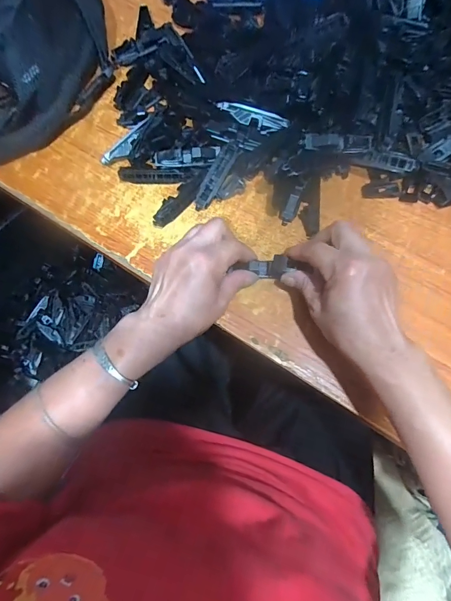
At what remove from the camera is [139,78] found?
43.3 centimetres

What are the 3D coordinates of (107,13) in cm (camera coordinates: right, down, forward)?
(-16.1, -38.9, 47.1)

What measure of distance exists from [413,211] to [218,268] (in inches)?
9.90

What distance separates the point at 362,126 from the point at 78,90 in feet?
1.12

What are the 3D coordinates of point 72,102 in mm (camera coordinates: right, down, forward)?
(-189, -244, 428)

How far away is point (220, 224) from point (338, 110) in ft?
0.60

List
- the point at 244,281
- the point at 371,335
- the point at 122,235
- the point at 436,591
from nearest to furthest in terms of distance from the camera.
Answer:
1. the point at 371,335
2. the point at 244,281
3. the point at 122,235
4. the point at 436,591

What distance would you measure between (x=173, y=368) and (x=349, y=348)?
24.6 cm

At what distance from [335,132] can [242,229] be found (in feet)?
0.47

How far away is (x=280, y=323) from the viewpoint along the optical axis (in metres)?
0.36

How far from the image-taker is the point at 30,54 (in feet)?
1.30

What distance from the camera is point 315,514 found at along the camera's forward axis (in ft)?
1.19

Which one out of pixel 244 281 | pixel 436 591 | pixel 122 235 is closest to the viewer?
pixel 244 281

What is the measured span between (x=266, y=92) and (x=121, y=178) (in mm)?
189

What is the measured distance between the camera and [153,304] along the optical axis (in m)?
0.32

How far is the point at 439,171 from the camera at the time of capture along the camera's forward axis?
0.38 m

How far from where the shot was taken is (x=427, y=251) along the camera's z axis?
383 mm

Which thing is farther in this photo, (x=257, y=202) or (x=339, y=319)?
(x=257, y=202)

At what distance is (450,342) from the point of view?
361 mm

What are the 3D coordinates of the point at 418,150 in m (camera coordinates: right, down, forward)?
(0.225, -0.174, 0.404)

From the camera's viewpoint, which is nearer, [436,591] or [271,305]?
[271,305]

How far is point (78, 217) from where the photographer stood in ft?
1.31

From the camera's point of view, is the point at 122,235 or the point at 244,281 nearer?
the point at 244,281
